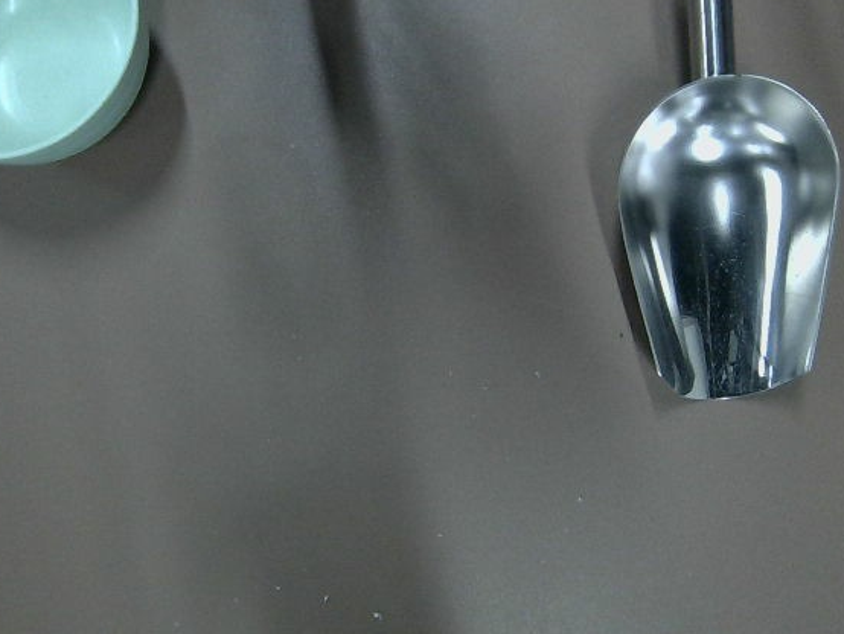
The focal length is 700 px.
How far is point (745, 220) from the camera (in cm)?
31.7
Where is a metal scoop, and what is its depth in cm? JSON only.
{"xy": [728, 183], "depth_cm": 31.8}
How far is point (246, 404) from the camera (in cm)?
36.2
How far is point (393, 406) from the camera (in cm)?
35.5
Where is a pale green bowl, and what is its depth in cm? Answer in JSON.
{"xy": [28, 41], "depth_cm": 38.6}
